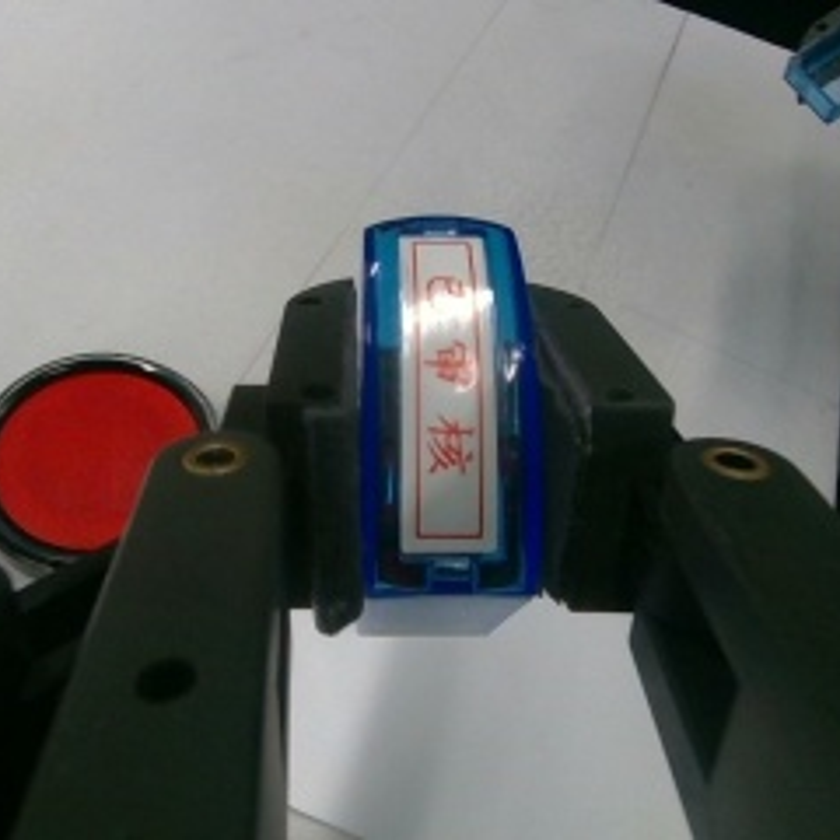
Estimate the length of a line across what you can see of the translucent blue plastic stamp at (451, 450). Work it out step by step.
Physical span ≈ 5.9 cm
Opposite edges: (451, 218), (451, 631)
Span in the image = 631 - 218 = 413 px
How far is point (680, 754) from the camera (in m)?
0.076
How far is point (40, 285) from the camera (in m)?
0.249
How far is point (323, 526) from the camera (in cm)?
9.0
